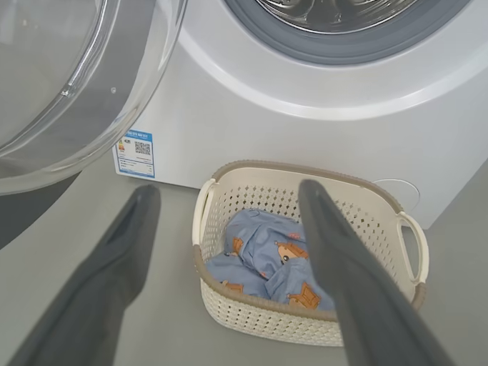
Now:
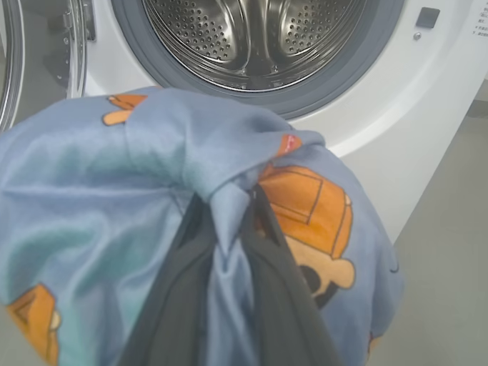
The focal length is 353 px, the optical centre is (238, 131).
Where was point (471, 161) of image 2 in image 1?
out of view
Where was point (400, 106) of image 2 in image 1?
[485, 57]
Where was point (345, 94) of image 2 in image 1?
[427, 40]
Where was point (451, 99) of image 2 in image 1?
out of view
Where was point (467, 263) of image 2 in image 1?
out of view
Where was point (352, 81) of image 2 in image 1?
[437, 26]
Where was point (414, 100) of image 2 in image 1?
out of view
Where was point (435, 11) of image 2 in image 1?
out of view
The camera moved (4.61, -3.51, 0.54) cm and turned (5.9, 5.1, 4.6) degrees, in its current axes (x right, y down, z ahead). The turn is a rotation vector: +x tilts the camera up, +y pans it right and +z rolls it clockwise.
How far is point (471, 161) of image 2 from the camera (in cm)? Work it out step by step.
In image 1: out of view, so can't triangulate
Depth: about 99.4 cm
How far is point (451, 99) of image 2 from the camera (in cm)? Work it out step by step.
In image 1: out of view, so can't triangulate
Depth: about 42.6 cm
